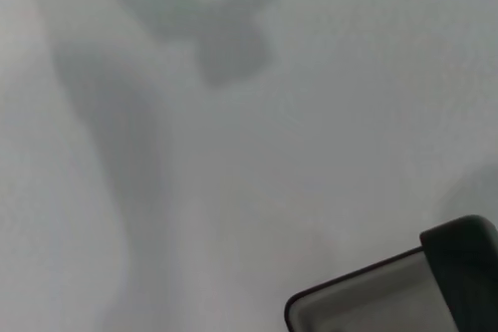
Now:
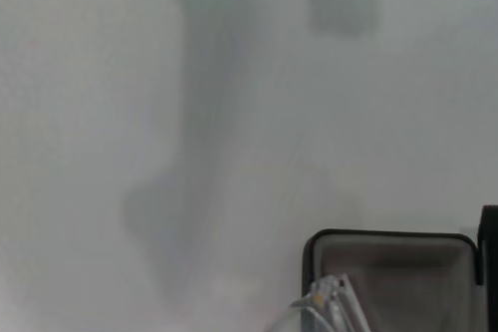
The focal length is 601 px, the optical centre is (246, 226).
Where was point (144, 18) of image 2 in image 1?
[55, 163]
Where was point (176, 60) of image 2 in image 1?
[98, 188]
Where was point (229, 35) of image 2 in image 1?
[138, 143]
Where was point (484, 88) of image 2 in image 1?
[401, 83]
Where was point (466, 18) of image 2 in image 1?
[356, 23]
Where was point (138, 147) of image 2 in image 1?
[95, 285]
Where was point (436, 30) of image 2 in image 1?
[332, 49]
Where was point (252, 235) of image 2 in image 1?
[232, 324]
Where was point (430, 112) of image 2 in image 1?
[357, 130]
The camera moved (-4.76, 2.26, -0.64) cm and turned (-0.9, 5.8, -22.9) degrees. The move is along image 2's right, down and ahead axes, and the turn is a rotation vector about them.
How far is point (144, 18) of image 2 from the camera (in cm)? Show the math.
In image 1: (55, 163)
Lens distortion: small
Without the rotation = (55, 163) rotated by (0.9, -5.8, 22.9) degrees = (30, 67)
Parallax in x = 30 - 144 = -114 px
Pixels from centre = 30 - 246 = -216 px
Depth = (focal length × move right - pixels from centre × move ahead) / parallax = (601 × (-4.76) - (-216) × (-0.64)) / (-114) = (-2860.76 - 138.24) / (-114) = -2999 / (-114) = 26.3 cm
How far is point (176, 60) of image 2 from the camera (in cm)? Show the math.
In image 1: (98, 188)
Lens distortion: small
Without the rotation = (98, 188) rotated by (0.9, -5.8, 22.9) degrees = (62, 109)
Parallax in x = 62 - 176 = -114 px
Pixels from centre = 62 - 246 = -184 px
Depth = (focal length × move right - pixels from centre × move ahead) / parallax = (601 × (-4.76) - (-184) × (-0.64)) / (-114) = (-2860.76 - 117.76) / (-114) = -2978.52 / (-114) = 26.1 cm
